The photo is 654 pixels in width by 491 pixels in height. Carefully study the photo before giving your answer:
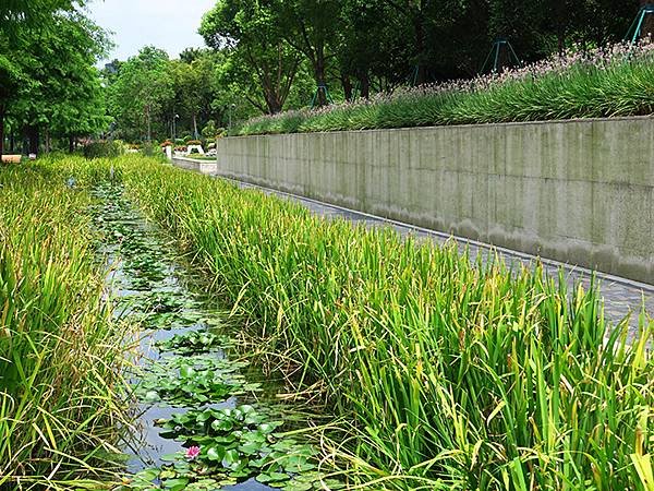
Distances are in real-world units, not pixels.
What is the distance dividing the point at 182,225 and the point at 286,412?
8.13m

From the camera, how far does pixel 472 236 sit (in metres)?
13.6

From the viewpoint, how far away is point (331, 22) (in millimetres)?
31438

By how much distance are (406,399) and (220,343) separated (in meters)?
3.63

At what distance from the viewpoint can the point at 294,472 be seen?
15.3ft

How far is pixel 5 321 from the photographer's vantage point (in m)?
4.59

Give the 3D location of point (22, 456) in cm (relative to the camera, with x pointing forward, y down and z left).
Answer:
(437, 109, 157)

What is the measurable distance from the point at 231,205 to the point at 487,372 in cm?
790

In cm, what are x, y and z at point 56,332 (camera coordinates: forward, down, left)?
(520, 53, 166)

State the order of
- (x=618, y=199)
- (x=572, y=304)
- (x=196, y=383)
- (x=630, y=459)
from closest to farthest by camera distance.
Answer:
(x=630, y=459) → (x=572, y=304) → (x=196, y=383) → (x=618, y=199)

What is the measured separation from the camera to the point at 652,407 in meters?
3.31

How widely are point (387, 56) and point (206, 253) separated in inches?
775

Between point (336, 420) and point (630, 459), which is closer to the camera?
point (630, 459)

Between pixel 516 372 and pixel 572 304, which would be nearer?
pixel 516 372

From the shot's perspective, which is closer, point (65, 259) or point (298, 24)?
point (65, 259)

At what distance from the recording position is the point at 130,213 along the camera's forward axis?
1919 centimetres

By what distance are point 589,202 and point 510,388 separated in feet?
23.5

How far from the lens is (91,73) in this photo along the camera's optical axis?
122 feet

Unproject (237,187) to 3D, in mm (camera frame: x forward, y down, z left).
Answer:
(15922, -1096, 1689)

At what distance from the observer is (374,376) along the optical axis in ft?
14.3

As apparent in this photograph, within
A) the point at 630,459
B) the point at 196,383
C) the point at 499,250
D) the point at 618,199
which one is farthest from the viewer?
the point at 499,250

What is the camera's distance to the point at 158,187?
19.1 m

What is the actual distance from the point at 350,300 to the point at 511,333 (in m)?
1.34
